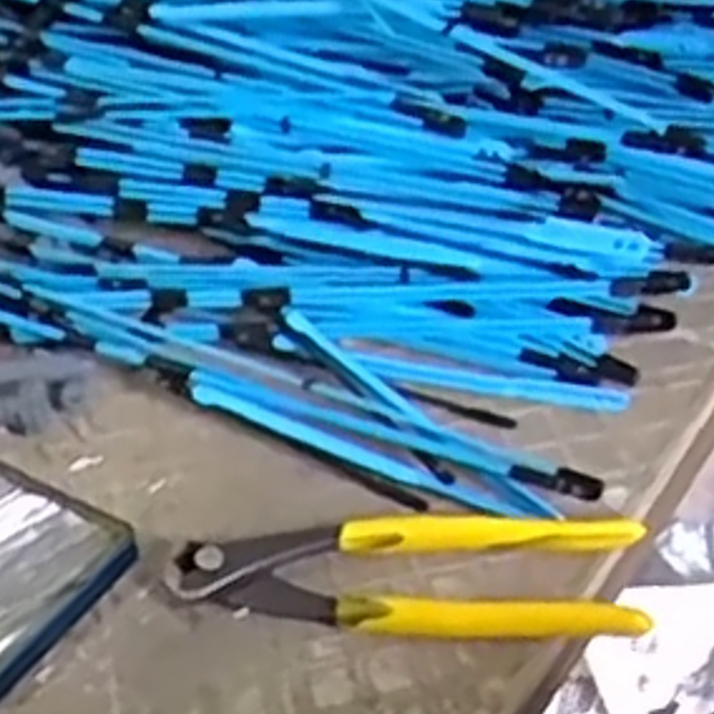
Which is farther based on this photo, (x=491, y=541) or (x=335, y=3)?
(x=335, y=3)

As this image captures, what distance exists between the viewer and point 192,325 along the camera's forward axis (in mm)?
592

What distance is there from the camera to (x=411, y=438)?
1.766ft

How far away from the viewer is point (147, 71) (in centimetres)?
66.6

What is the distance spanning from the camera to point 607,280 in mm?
585

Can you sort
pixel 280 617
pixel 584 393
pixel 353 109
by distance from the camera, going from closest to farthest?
1. pixel 280 617
2. pixel 584 393
3. pixel 353 109

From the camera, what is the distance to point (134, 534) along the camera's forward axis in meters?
0.527

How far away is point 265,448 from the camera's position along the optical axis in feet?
1.828

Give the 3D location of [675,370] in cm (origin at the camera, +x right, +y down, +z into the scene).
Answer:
(13.0, 0.6, 57.9)

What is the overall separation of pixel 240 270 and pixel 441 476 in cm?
13.5

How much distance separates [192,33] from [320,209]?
11.8 centimetres

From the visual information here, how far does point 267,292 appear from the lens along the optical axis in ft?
1.941

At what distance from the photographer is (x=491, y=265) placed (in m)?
0.595

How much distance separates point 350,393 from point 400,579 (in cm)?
8.1

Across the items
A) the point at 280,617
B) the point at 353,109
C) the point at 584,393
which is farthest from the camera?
the point at 353,109

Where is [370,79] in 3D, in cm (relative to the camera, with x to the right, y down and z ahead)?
(0.6, -12.1, 63.0)

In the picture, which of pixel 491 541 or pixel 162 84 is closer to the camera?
pixel 491 541

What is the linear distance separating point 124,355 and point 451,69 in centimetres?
18.8

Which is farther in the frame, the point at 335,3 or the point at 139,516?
the point at 335,3

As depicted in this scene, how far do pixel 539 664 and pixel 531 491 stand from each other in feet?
0.224

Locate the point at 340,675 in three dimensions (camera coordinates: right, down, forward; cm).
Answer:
(-0.5, 10.7, 48.1)

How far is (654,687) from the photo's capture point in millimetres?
863

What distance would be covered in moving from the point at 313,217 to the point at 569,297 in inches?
4.49
